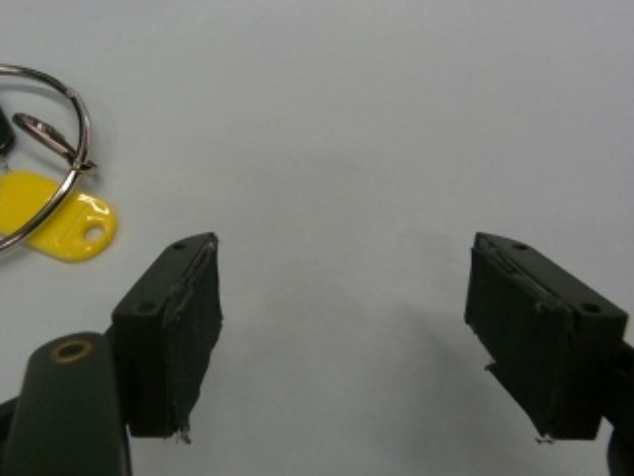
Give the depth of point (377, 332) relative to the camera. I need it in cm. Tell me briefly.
Point (377, 332) has a depth from the camera of 12.2 centimetres.
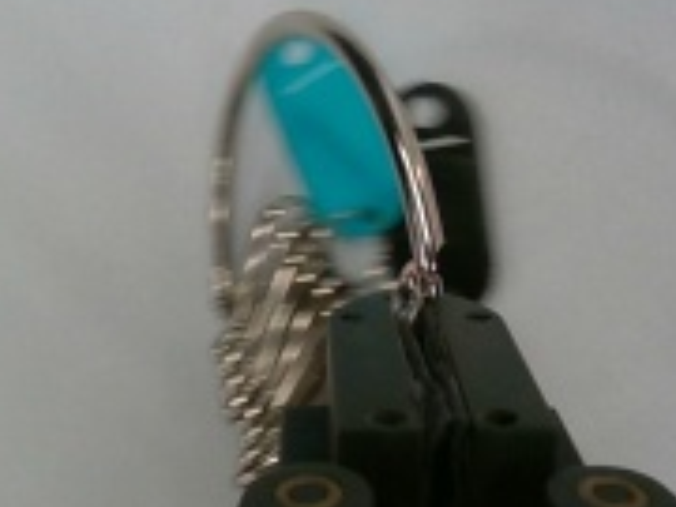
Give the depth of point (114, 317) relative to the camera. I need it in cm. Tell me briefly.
Point (114, 317) has a depth from the camera of 19.1 centimetres.
